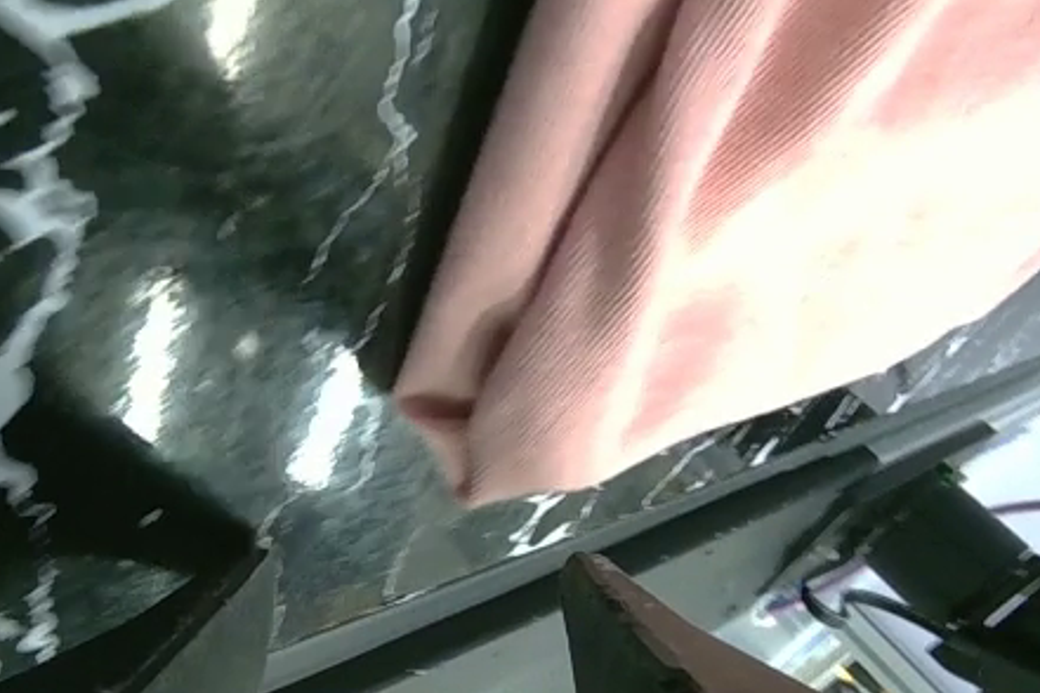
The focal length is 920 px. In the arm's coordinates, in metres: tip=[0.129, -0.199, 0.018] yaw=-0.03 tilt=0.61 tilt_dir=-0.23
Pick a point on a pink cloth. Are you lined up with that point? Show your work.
Pink cloth: pixel (810, 111)
Spot straight below the gripper: (356, 502)
Error right in the image ≈ 0.055 m
Error up in the image ≈ 0.068 m
Image right, in the arm's axes = (cos(yaw), sin(yaw)) = (cos(-0.03), sin(-0.03)) = (1.000, -0.030)
Image up, in the arm's axes = (-sin(yaw), cos(yaw)) = (0.030, 1.000)
Move = error right * image right + error up * image up = 0.055 * (1.000, -0.030) + 0.068 * (0.030, 1.000) = (0.057, 0.066) m
New position = tip + move = (0.129, -0.199) + (0.057, 0.066) = (0.186, -0.133) m
Distance to move = sqrt(0.057^2 + 0.066^2) = 0.087 m
Lined up (within 0.02 m)? 0.087 >= 0.02, so no
